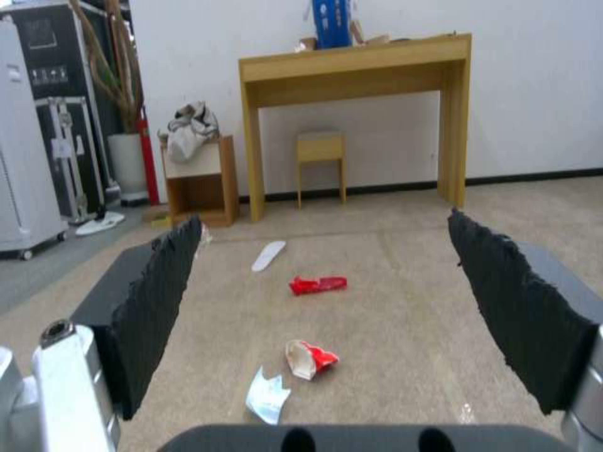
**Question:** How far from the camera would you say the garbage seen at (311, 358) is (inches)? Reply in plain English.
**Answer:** Measured from the camera, the garbage seen at (311, 358) is 33 inches away.

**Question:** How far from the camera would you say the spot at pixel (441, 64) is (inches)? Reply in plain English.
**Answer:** Measured from the camera, the spot at pixel (441, 64) is 81 inches away.

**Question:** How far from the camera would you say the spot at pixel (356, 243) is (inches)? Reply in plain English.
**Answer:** Measured from the camera, the spot at pixel (356, 243) is 63 inches away.

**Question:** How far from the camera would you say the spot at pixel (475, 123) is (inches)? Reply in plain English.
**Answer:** Measured from the camera, the spot at pixel (475, 123) is 88 inches away.

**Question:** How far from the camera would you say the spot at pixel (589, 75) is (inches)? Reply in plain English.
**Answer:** Measured from the camera, the spot at pixel (589, 75) is 84 inches away.

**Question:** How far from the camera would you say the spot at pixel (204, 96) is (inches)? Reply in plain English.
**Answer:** Measured from the camera, the spot at pixel (204, 96) is 94 inches away.

